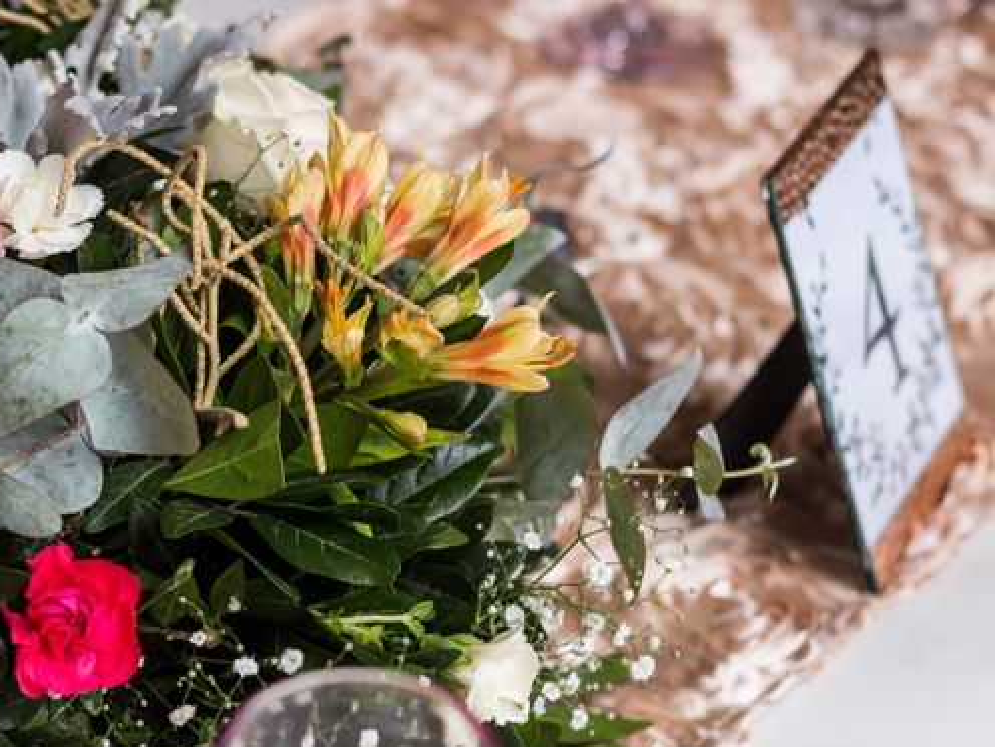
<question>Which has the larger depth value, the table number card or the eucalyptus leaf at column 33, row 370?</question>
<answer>Between the table number card and the eucalyptus leaf at column 33, row 370, the object deeper in the scene is the table number card.</answer>
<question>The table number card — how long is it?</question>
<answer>At full length, the table number card measures close to 18.3 cm.</answer>
